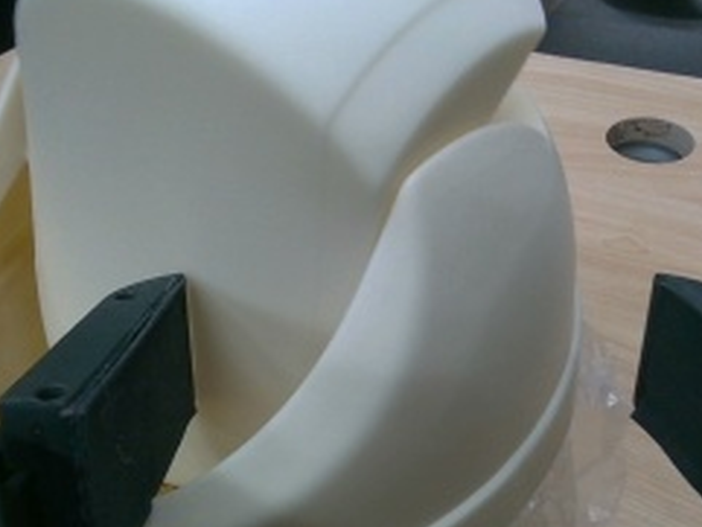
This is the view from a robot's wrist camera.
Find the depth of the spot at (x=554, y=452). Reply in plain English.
Estimated at 105 millimetres.

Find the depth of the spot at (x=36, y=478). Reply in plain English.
Estimated at 62 millimetres.

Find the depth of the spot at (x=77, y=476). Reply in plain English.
Estimated at 62 millimetres.

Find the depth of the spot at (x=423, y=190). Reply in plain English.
Estimated at 80 millimetres.

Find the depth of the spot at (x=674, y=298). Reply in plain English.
Estimated at 86 millimetres.

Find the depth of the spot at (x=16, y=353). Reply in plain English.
Estimated at 146 millimetres.

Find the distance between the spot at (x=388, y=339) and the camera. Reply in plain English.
Maybe 80 millimetres.

